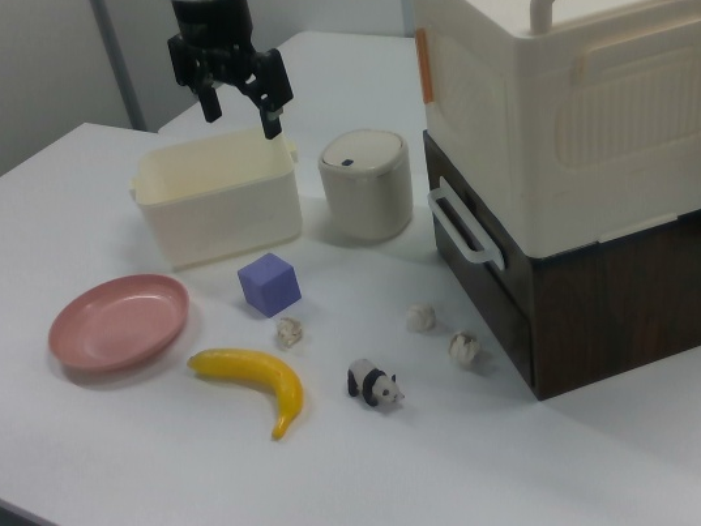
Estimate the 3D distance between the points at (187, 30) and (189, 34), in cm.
0.5
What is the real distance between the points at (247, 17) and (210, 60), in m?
0.067
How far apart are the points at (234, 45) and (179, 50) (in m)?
0.094
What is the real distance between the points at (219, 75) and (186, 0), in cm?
9.6
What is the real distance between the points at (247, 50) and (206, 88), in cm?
10.3
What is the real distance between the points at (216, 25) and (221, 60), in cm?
5.6
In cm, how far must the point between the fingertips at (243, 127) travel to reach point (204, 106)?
5.1
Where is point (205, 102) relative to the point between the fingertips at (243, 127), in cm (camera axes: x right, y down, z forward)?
-4.3, -2.8, 0.0
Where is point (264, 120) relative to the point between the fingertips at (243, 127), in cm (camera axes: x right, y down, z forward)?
3.1, -0.2, -4.5
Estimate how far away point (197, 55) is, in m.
0.864
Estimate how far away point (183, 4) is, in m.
0.805
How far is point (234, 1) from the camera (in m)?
0.798
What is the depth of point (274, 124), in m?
0.870
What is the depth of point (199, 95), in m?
0.908
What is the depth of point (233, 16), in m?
0.803
